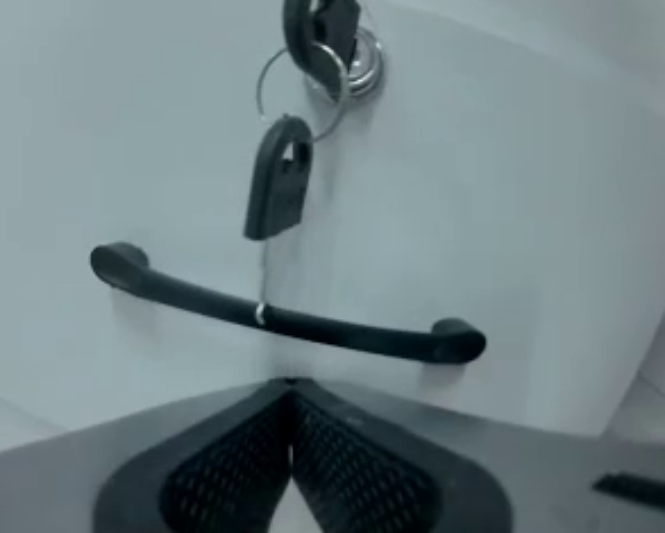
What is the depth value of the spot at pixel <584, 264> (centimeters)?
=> around 10.9 cm
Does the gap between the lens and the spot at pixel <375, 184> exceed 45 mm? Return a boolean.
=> true
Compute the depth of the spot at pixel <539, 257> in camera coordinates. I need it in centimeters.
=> around 10.7 cm
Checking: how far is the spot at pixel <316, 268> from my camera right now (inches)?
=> around 4.0 in
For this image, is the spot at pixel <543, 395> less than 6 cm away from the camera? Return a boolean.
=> false
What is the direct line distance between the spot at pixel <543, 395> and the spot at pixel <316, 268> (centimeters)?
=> around 10.4 cm
